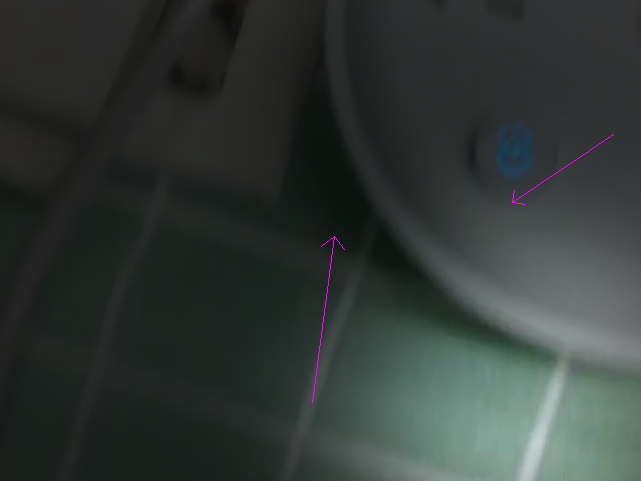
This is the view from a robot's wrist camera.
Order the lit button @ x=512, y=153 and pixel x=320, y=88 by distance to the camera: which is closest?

The lit button @ x=512, y=153.

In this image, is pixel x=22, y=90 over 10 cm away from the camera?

Yes.

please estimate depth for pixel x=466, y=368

26 cm.

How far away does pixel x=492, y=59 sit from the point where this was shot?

23 cm.

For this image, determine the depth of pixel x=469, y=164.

23 cm.

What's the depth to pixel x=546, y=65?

22 cm.

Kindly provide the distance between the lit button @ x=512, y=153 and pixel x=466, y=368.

5 cm.

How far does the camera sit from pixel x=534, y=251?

22 cm.

